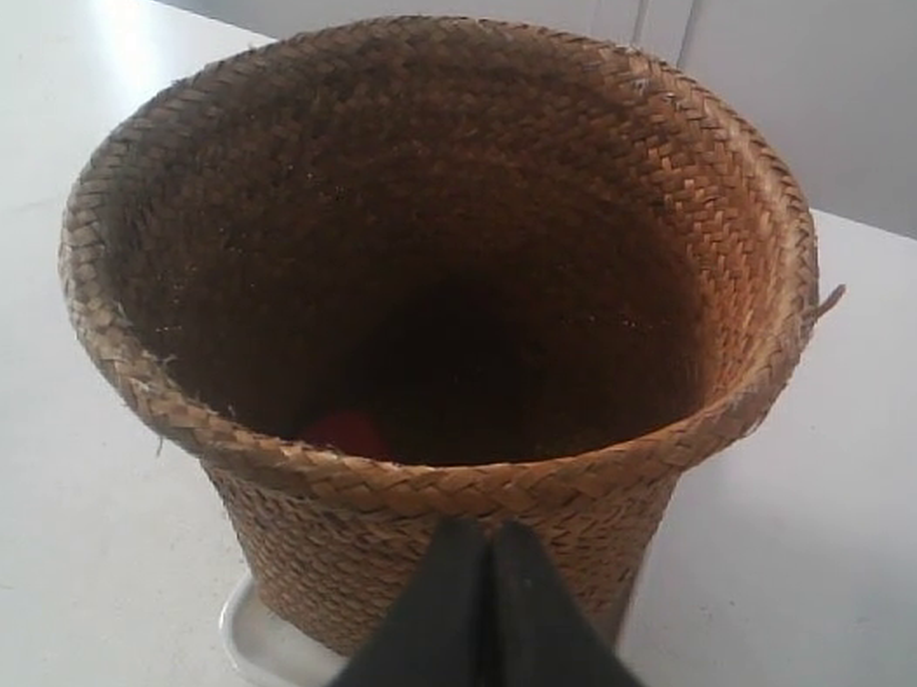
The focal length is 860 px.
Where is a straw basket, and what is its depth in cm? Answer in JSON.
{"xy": [434, 272], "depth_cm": 49.0}
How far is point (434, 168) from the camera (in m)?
0.440
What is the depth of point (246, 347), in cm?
41.3
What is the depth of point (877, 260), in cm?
65.7
